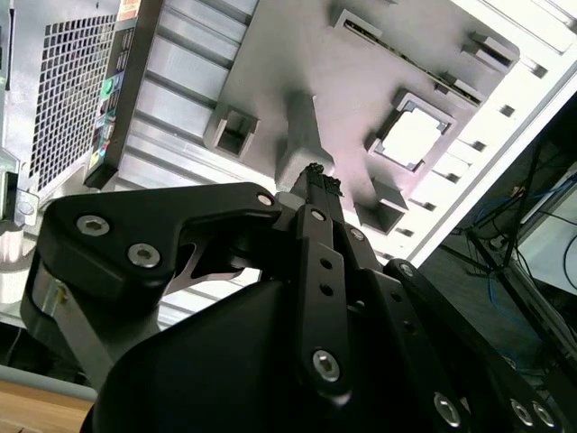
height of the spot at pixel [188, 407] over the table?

0.307 meters

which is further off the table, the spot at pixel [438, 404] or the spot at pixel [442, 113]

The spot at pixel [438, 404]

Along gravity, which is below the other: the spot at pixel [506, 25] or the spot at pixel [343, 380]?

The spot at pixel [506, 25]

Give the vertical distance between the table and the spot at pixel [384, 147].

0.019 meters

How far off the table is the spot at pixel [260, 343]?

0.291 meters

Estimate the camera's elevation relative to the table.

0.336 meters

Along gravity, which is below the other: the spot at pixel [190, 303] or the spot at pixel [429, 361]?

The spot at pixel [190, 303]

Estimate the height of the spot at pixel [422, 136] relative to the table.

0.023 meters

